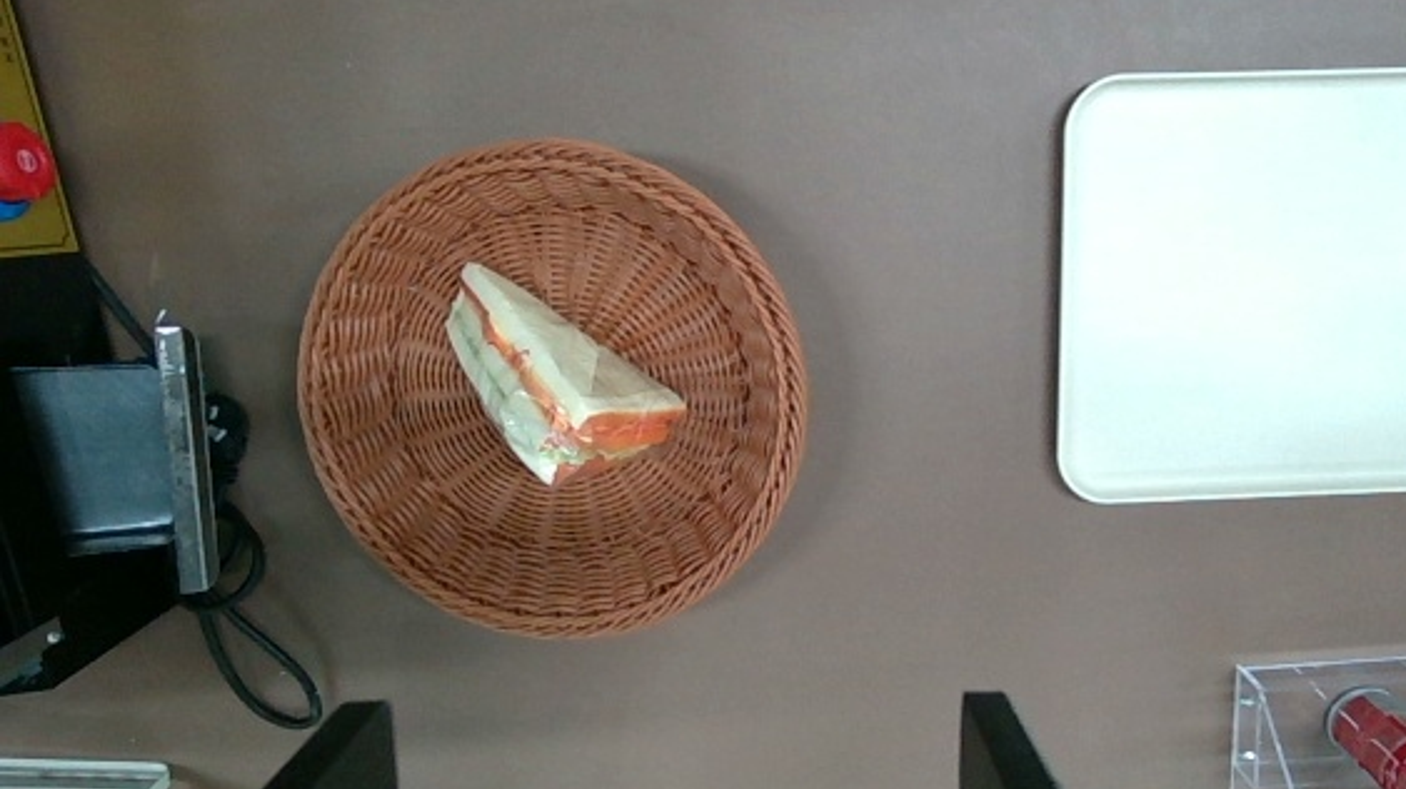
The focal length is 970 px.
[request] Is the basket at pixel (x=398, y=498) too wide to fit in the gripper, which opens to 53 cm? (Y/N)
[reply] N
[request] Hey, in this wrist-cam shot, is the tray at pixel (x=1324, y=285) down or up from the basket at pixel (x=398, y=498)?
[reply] up
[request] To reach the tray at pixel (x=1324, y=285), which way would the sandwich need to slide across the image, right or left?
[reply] right
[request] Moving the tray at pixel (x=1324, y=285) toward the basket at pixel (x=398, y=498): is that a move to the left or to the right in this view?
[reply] left
